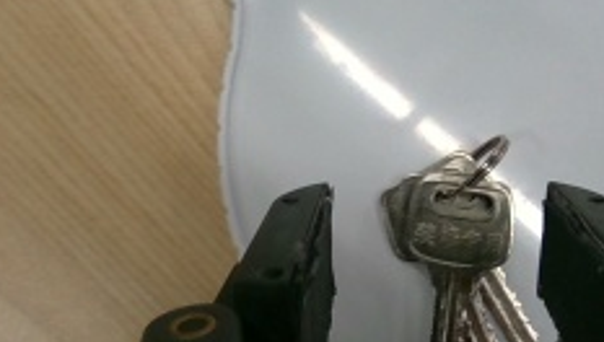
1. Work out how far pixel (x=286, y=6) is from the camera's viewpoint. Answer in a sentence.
Judging by eye, pixel (x=286, y=6) is 0.147 m from the camera.
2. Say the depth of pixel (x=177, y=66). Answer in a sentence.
The scene depth at pixel (x=177, y=66) is 0.159 m.
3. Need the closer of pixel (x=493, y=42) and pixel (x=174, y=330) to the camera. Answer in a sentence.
Comparing how far pixel (x=493, y=42) and pixel (x=174, y=330) are from the camera, the nearer is pixel (x=174, y=330).
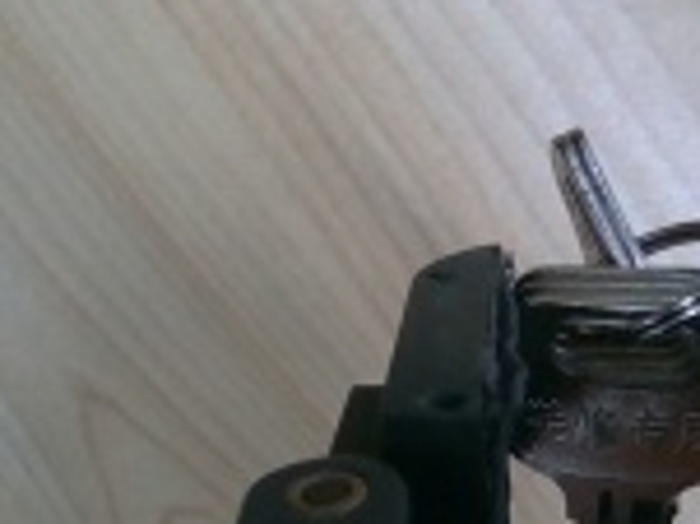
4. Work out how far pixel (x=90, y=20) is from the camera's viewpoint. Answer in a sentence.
Judging by eye, pixel (x=90, y=20) is 0.209 m from the camera.
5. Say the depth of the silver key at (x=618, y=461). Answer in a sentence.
The scene depth at the silver key at (x=618, y=461) is 0.097 m.
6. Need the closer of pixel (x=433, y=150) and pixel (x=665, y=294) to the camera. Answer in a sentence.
Comparing how far pixel (x=433, y=150) and pixel (x=665, y=294) are from the camera, the nearer is pixel (x=665, y=294).
